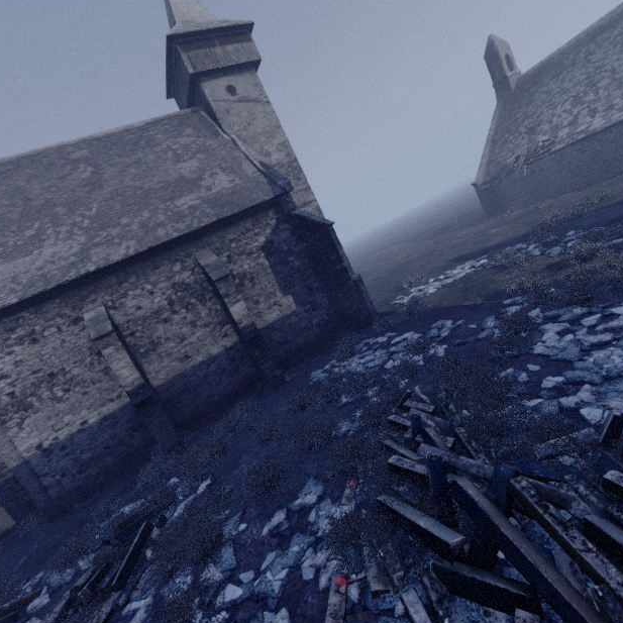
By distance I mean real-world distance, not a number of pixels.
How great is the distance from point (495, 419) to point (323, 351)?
9.25m

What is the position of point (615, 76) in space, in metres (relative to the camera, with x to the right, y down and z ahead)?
(17.90, -13.86, 19.10)

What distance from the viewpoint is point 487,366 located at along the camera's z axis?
22.1 feet

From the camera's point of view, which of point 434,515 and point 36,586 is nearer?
point 434,515

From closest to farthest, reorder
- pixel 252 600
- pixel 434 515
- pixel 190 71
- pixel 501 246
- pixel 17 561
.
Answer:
pixel 434 515 → pixel 252 600 → pixel 17 561 → pixel 190 71 → pixel 501 246

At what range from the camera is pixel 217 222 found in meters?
13.2

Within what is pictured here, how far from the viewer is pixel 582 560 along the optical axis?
9.69 ft

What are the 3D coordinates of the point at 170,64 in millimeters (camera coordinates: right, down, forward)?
(-6916, -12076, 15849)

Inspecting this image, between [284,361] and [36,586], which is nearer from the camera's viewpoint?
[36,586]

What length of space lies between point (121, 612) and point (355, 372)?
741cm

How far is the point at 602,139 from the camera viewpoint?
19.2 meters

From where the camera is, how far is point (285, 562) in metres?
4.84

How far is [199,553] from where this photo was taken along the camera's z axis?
586 centimetres

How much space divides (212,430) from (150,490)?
2.64 m

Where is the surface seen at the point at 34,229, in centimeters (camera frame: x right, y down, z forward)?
(-1030, -304, 1204)

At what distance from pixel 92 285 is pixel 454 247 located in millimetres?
21005

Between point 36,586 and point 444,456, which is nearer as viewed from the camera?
point 444,456

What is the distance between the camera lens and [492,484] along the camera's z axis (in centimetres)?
392

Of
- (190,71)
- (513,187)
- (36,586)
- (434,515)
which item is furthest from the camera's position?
(513,187)

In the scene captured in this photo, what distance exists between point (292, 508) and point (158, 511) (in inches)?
154

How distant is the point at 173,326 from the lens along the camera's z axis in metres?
12.4

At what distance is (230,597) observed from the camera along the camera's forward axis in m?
4.73

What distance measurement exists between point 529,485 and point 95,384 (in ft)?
41.8
